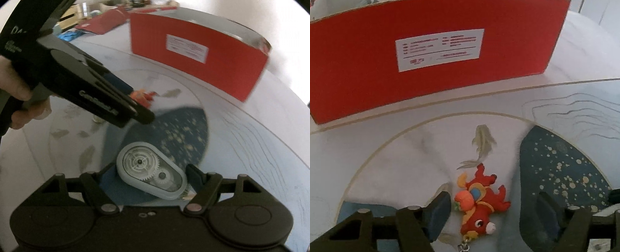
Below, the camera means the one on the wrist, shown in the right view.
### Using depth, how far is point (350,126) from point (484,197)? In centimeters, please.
15 centimeters

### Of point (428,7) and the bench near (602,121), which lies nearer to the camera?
Point (428,7)

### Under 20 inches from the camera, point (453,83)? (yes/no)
Yes

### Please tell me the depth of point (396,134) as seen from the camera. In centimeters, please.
20 centimeters

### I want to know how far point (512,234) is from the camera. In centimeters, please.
15 centimeters

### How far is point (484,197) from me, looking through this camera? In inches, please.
6 inches

